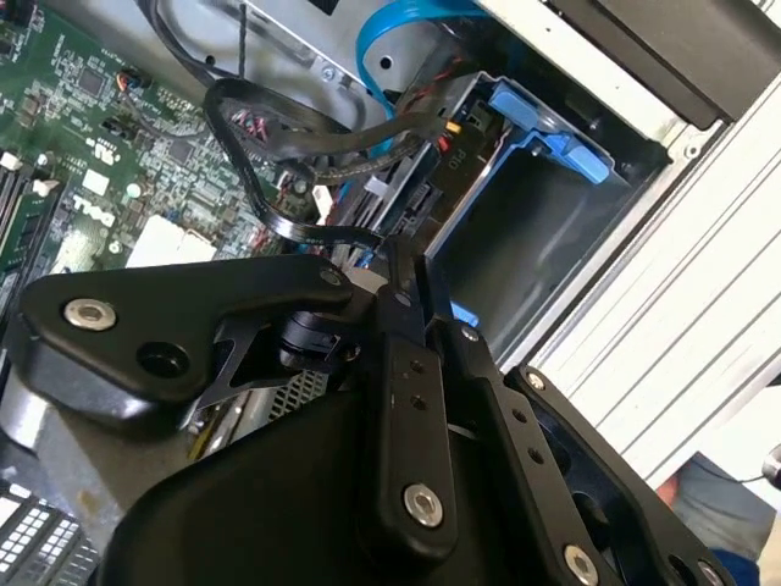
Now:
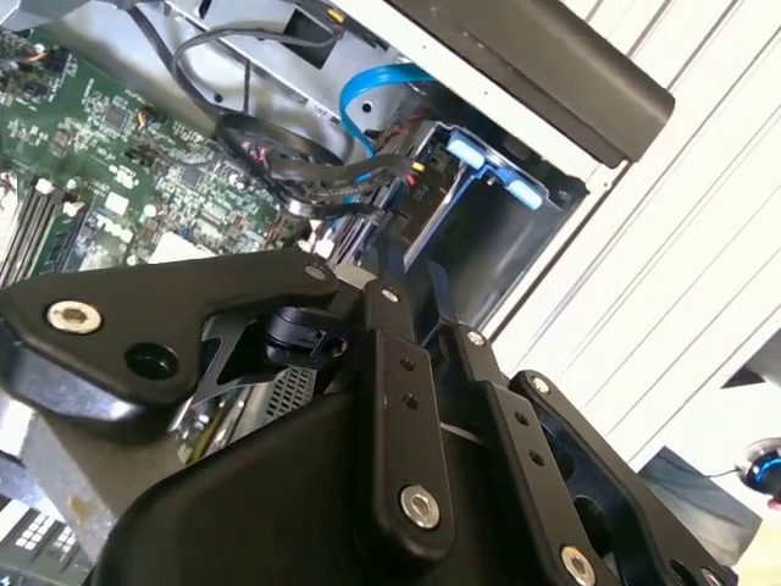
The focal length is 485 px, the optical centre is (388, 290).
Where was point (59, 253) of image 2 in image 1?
[31, 238]
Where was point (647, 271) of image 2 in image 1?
[691, 260]
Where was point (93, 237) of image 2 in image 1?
[70, 220]
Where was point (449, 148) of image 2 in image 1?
[493, 104]
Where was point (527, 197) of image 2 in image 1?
[589, 169]
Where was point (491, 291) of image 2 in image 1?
[533, 284]
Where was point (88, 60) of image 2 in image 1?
[57, 13]
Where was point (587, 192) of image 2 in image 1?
[669, 161]
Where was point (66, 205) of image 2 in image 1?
[36, 184]
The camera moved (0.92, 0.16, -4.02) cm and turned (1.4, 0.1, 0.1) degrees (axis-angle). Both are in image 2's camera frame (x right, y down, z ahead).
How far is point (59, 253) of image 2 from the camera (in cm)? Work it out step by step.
Match in image 1: (31, 238)
Lens distortion: small
Corrected for the turn = (31, 238) rotated by (-1.4, -0.1, -0.1) degrees = (30, 251)
Shift in x = 30 - 59 = -29 px
Pixels from centre = 30 - 388 = -358 px
Depth = (focal length * move right - pixels from centre * move ahead) / shift = (485 * 0.92 - (-358) * (-4.02)) / (-29) = (446.2 - 1439.16) / (-29) = -992.96 / (-29) = 34.2 cm
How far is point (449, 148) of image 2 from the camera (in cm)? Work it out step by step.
Match in image 1: (493, 104)
Lens distortion: small
Corrected for the turn = (493, 104) rotated by (-1.4, -0.1, -0.1) degrees = (491, 117)
Shift in x = 491 - 449 = 42 px
Pixels from centre = 491 - 388 = 103 px
Depth = (focal length * move right - pixels from centre * move ahead) / shift = (485 * 0.92 - 103 * (-4.02)) / 42 = (446.2 - (-414.06)) / 42 = 860.26 / 42 = 20.5 cm
